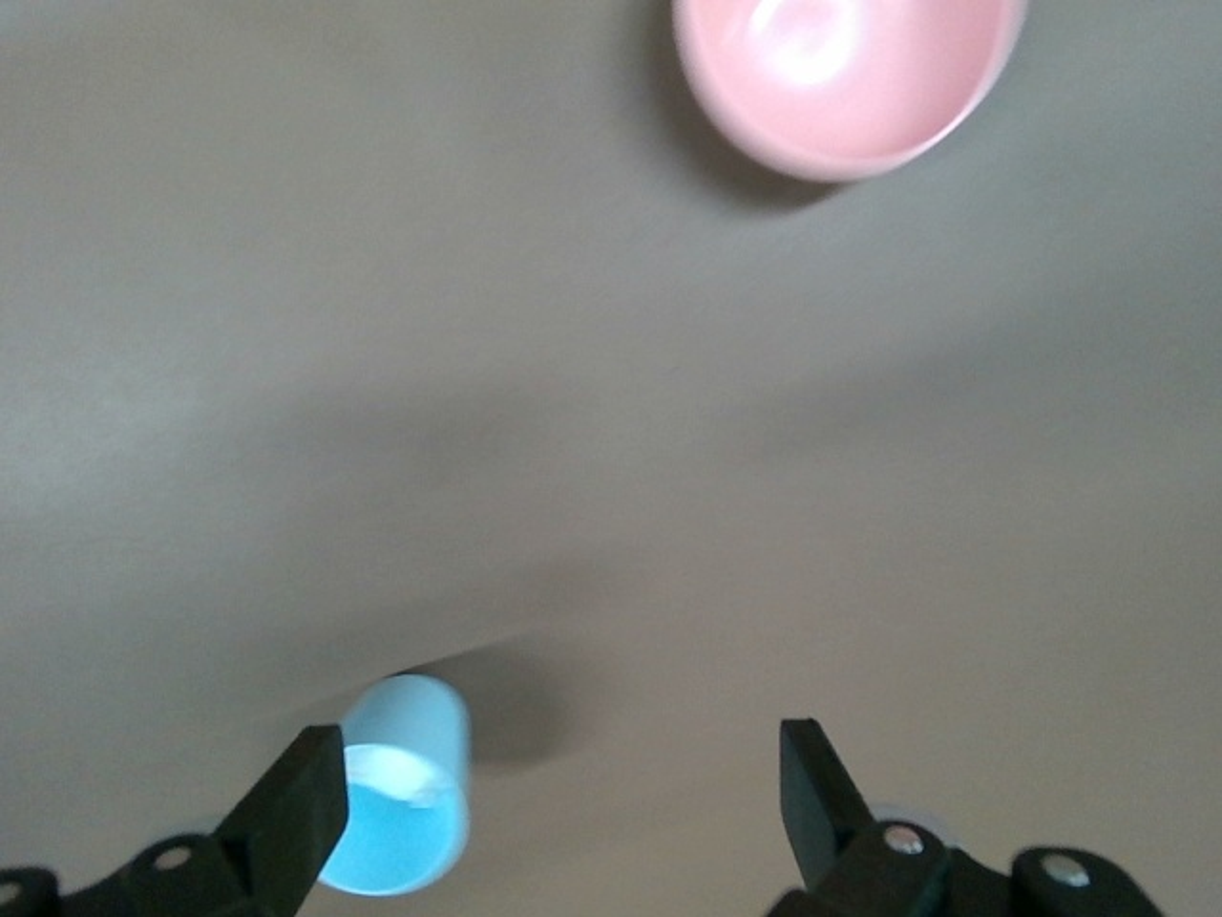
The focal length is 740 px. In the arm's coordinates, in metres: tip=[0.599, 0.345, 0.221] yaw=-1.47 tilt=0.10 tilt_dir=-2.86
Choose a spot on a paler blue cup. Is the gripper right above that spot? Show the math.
Paler blue cup: at (405, 730)
Spot straight below the gripper: (582, 486)
Error right in the picture ~ -0.081 m
Error up in the picture ~ -0.095 m
Picture right, in the arm's axes = (cos(yaw), sin(yaw)) = (cos(-1.47), sin(-1.47)) = (0.101, -0.995)
Picture up, in the arm's axes = (-sin(yaw), cos(yaw)) = (0.995, 0.101)
Move = error right * picture right + error up * picture up = -0.081 * (0.101, -0.995) + (-0.095) * (0.995, 0.101) = (-0.103, 0.071) m
Goal = tip + move = (0.599, 0.345) + (-0.103, 0.071) = (0.496, 0.416) m
Length of the move = sqrt((-0.103)**2 + 0.071**2) = 0.125 m
Lined up (within 0.02 m)? 0.125 >= 0.02, so no
